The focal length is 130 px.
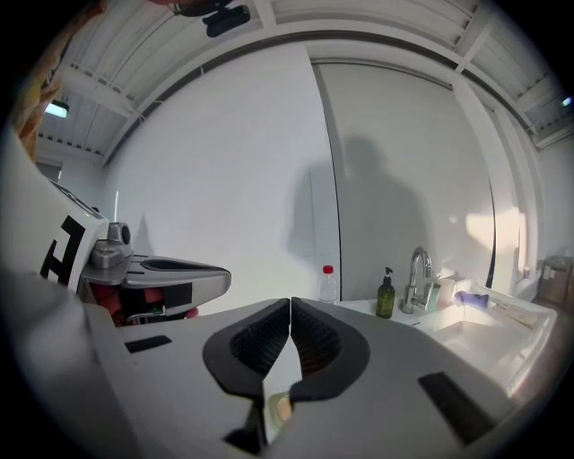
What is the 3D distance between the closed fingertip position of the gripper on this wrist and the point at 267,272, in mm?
499

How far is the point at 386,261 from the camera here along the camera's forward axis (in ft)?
2.091

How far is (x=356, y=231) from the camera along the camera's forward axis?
2.184ft

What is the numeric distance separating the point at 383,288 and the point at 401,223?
1.401 ft

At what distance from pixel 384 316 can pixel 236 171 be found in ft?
2.936

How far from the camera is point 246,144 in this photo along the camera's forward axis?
2.007 ft

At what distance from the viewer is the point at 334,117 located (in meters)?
0.680

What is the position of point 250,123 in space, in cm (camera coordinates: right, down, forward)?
(-20.7, -58.5, 61.1)

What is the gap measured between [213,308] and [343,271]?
2.491 ft

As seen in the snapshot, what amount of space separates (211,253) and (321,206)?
59.4 centimetres

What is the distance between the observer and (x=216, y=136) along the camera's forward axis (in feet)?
2.167

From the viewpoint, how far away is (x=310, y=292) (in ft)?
1.772

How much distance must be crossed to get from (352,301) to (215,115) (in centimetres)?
132.6

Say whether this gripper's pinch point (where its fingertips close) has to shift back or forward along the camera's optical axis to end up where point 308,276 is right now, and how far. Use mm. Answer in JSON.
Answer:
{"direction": "forward", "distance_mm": 434}

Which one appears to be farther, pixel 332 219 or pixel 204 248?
pixel 204 248

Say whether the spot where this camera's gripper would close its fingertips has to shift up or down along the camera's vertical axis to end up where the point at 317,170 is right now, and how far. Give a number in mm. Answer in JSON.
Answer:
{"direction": "up", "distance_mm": 303}

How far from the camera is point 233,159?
626 mm

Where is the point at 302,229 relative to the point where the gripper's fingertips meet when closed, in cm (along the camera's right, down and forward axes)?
(6.4, -5.9, 43.8)

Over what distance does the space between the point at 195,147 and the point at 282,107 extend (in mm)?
601

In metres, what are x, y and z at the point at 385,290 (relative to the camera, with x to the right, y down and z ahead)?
(0.346, 0.214, 0.404)

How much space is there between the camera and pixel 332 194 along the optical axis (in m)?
0.518

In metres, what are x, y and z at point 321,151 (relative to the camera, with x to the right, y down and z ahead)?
(0.142, -0.344, 0.529)

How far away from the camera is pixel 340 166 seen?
67.7 cm

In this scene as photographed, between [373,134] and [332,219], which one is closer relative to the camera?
[332,219]
